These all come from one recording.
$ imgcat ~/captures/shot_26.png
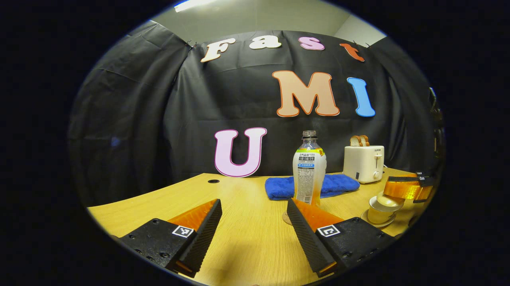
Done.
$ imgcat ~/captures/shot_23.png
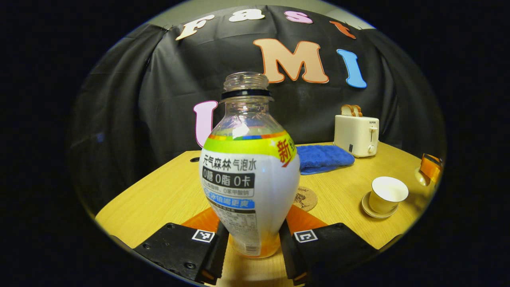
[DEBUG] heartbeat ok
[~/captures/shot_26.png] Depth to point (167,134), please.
It's roughly 613 mm from the lens.
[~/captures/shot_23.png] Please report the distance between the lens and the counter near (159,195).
The camera is 232 mm from the counter near (159,195).
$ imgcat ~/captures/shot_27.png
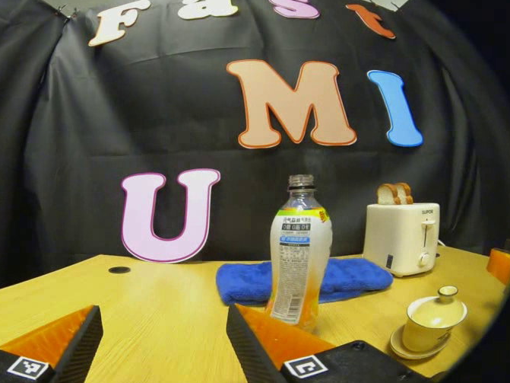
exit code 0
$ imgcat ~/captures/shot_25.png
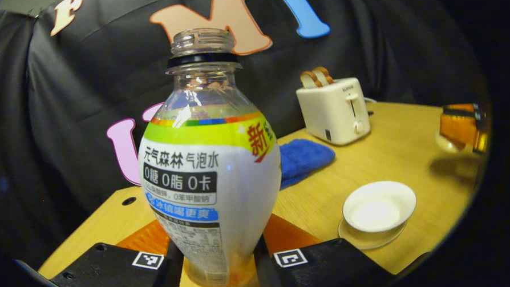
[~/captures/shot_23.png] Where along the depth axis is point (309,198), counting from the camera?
It's roughly 198 mm from the lens.
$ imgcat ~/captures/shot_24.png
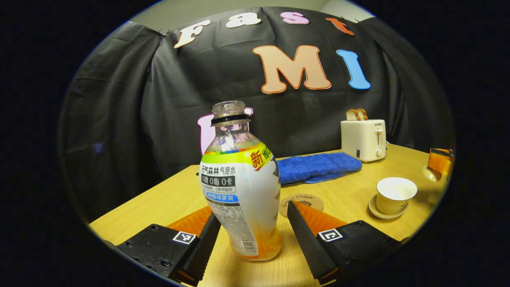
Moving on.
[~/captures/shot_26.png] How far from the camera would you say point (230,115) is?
About 680 mm.
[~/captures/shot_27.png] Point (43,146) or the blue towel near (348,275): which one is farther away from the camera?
Point (43,146) is further.
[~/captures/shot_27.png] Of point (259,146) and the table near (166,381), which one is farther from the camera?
The more distant is point (259,146).
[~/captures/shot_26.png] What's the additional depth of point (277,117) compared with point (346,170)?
I'd say 154 mm.
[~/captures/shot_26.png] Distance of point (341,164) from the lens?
I'd say 560 mm.
